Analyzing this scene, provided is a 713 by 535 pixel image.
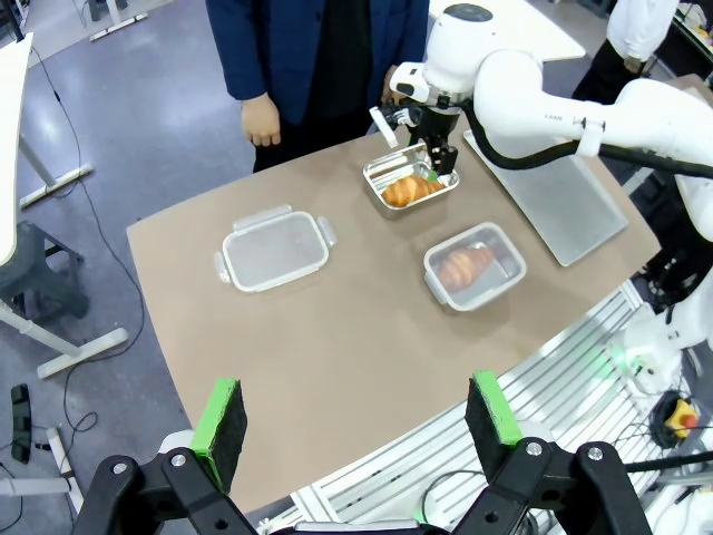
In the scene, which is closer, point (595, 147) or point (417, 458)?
point (595, 147)

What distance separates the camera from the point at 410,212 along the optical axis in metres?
0.822

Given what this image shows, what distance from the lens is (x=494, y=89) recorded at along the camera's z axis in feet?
1.606

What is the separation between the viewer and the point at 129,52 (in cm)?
224.8

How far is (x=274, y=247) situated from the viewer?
29.84 inches

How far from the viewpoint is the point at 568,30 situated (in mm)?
3169

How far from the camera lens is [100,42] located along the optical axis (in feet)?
7.522

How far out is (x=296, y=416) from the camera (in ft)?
2.109

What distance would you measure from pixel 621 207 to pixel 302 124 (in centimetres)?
86.3

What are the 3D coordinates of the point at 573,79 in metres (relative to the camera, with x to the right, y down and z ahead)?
(1.702, -1.521, 2.602)

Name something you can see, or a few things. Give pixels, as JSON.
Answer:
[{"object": "loose clear lid", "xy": [275, 249]}]

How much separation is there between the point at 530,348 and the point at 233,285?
1.916ft

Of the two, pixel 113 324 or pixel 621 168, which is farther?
pixel 621 168

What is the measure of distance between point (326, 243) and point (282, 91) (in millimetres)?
331

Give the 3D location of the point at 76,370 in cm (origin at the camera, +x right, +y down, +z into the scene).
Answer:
(-121.2, 42.0, 142.2)

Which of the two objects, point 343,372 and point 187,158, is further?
point 187,158

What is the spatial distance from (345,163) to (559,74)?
268.9 cm

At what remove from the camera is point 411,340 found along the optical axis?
72.0 centimetres
